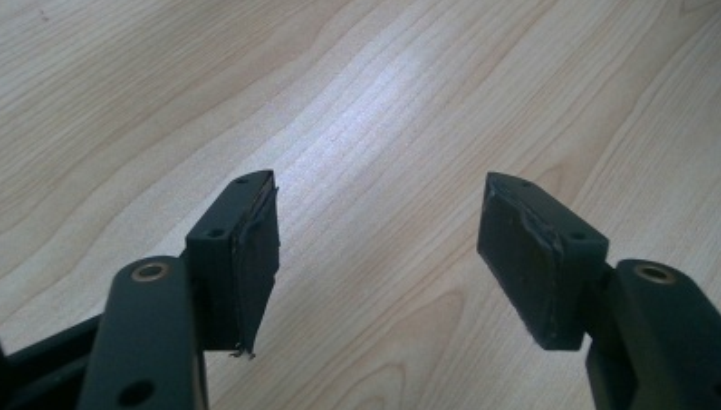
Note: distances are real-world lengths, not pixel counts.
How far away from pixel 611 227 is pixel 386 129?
4.32 inches

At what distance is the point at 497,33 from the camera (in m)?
0.203

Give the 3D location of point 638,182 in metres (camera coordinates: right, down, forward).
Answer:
(0.131, -0.011, 0.186)

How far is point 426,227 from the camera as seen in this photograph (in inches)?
6.45

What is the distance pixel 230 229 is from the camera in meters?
0.076

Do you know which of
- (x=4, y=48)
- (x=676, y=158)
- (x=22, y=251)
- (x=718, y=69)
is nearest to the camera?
(x=22, y=251)

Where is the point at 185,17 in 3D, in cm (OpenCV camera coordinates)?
(-8.1, -8.6, 17.9)

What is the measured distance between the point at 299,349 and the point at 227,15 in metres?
0.152

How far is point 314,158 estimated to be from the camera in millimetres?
167

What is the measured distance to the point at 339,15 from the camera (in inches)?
7.57

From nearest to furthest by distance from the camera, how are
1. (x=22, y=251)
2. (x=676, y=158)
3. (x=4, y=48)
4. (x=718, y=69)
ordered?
1. (x=22, y=251)
2. (x=4, y=48)
3. (x=676, y=158)
4. (x=718, y=69)

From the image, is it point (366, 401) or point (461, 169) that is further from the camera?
point (461, 169)

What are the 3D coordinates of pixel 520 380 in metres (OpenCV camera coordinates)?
(0.061, 0.067, 0.149)

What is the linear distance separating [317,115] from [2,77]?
0.423 feet

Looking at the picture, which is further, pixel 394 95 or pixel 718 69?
pixel 718 69

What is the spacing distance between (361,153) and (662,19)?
197 mm

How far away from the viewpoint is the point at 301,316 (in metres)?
0.146

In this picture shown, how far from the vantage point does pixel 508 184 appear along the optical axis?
10.1 cm

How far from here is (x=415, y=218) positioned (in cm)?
16.4

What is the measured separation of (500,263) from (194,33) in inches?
6.45

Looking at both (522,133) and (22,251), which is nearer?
(22,251)

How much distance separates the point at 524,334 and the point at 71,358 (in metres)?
0.147

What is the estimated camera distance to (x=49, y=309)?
135 millimetres
